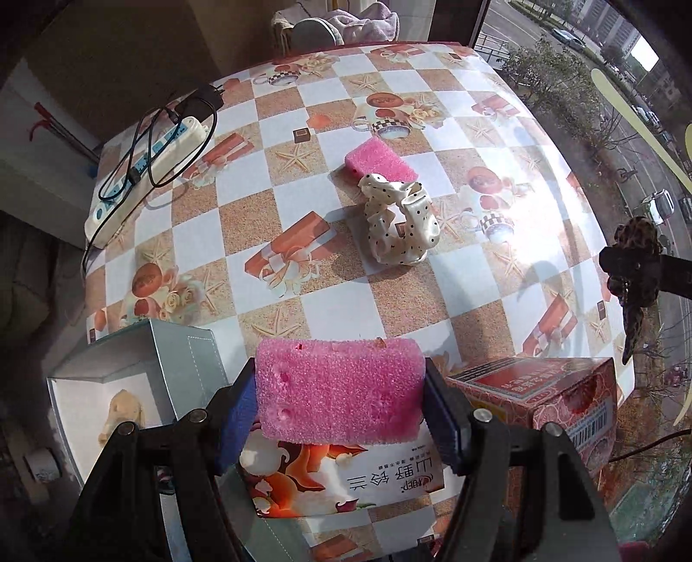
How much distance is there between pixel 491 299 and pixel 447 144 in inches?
7.80

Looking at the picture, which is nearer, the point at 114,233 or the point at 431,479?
the point at 431,479

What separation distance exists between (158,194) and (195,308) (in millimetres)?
177

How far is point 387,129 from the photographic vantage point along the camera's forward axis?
11.11 inches

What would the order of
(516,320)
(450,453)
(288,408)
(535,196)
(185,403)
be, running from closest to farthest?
(450,453), (288,408), (185,403), (516,320), (535,196)

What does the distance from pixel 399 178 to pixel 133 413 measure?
37.6 cm

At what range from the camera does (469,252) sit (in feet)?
0.826

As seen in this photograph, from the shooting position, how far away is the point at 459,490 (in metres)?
0.202

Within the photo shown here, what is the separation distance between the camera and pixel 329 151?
0.907 ft

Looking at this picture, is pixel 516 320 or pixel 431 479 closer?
pixel 431 479

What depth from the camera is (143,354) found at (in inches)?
8.50

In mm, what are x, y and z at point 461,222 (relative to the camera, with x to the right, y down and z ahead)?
(131, -78, 258)

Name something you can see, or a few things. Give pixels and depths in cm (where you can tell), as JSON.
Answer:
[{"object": "flat printed packet", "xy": [346, 480], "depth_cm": 15.6}, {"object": "cream polka-dot scrunchie", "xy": [400, 223]}, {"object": "open grey box", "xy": [130, 376], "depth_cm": 23.2}, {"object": "red carton", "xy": [545, 398], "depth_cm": 9.1}, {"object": "pink sponge", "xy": [340, 391], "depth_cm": 9.9}]

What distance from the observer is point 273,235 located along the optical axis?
26.0 centimetres

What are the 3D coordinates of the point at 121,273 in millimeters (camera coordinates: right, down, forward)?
(-281, -27, 257)

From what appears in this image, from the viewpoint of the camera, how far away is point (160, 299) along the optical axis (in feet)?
0.823

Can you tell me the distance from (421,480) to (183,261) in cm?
31.0

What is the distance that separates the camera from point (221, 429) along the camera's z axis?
68 millimetres
